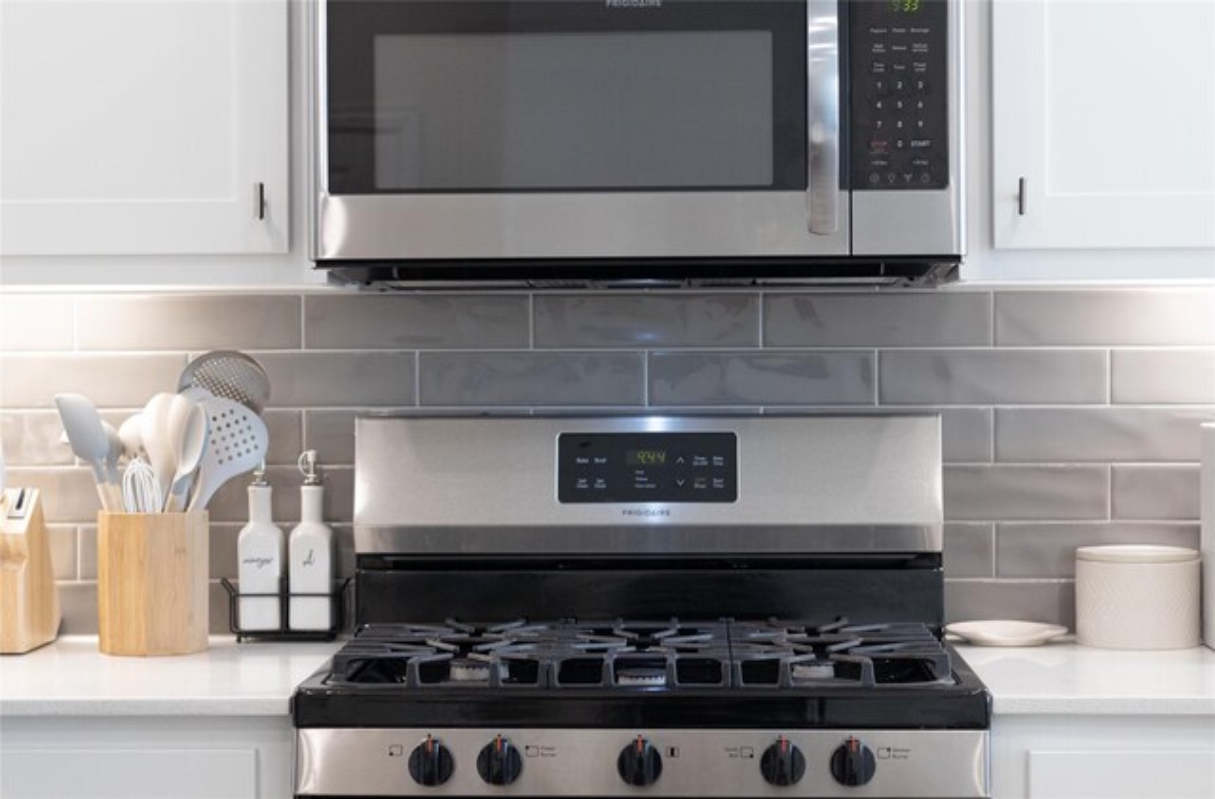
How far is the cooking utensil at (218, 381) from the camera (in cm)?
239.5
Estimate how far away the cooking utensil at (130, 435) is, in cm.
229.1
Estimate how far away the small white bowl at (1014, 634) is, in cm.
228.1
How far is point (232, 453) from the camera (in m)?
2.31
